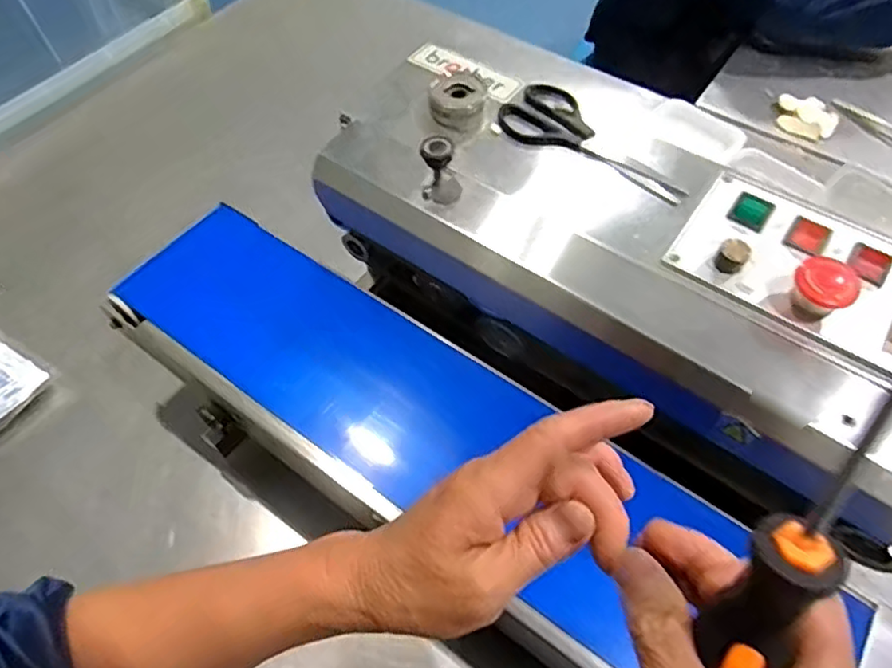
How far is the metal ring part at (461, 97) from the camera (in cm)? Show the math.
Opposite edges: (427, 98), (487, 98)
Physical size across the view: about 5.0 cm
Apparent size = 487 - 427 = 60 px
Focal length: about 610 px
Depth = focal length * physical size / apparent size = 610 * 5.0 / 60 = 50.8 cm
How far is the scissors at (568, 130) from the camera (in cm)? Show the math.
Opposite edges: (496, 115), (688, 194)
Physical size across the view: about 16.9 cm
Apparent size = sqrt((688 - 496)^2 + (194 - 115)^2) = 208 px
Depth = focal length * physical size / apparent size = 610 * 16.9 / 208 = 49.6 cm
